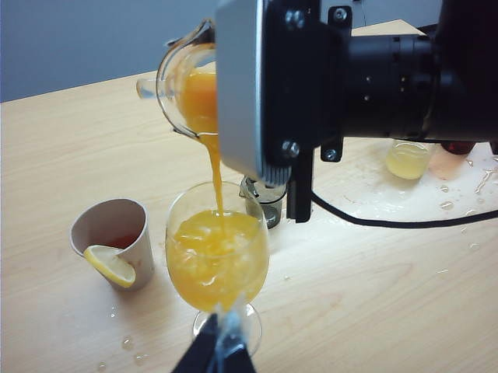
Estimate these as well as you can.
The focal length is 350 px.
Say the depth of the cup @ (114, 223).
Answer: 401 mm
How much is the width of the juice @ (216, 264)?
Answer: 72 mm
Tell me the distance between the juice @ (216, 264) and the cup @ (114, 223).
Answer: 219 mm
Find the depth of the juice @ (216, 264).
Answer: 228 mm
